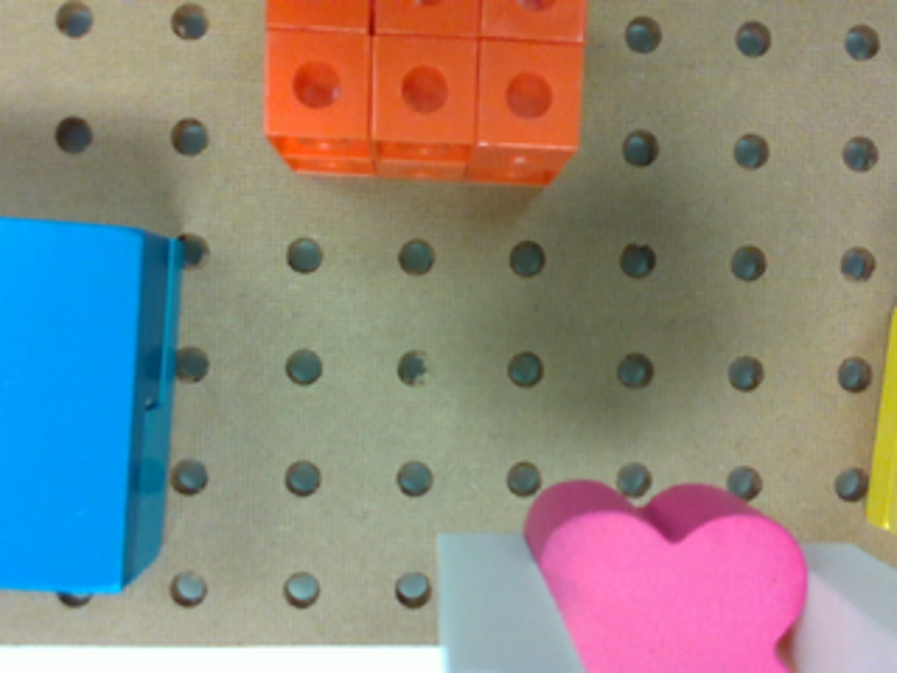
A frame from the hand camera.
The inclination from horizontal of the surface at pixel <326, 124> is 1°.
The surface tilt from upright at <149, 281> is 0°.
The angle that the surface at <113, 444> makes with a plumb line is 86°.
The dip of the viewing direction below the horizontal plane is 87°.
